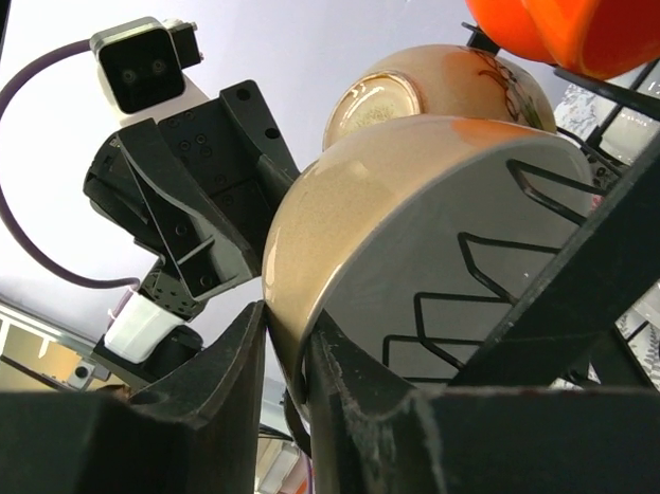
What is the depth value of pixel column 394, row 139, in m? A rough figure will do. 0.14 metres
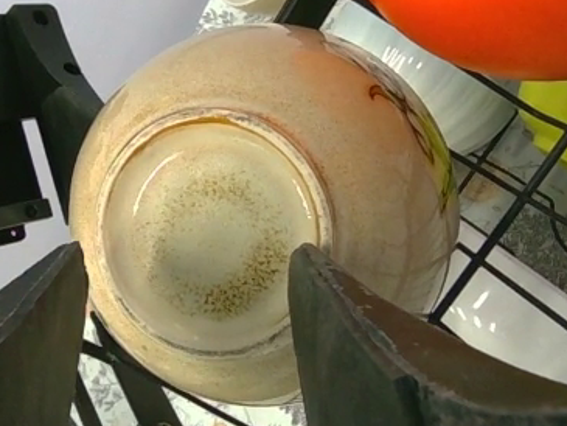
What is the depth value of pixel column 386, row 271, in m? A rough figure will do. 0.16 metres
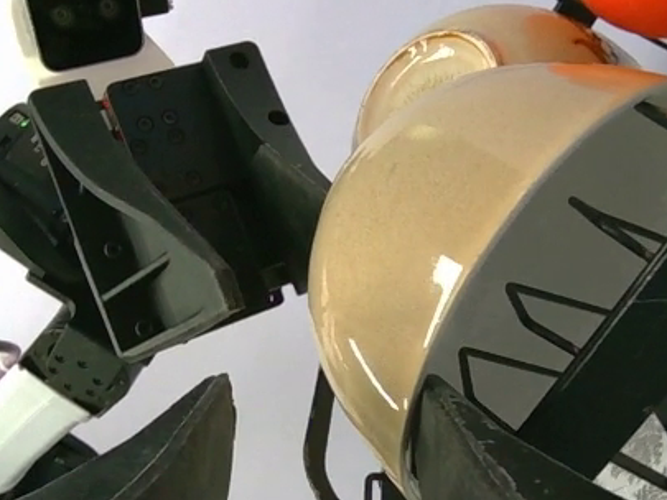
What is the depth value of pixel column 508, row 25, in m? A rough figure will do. 0.24 metres
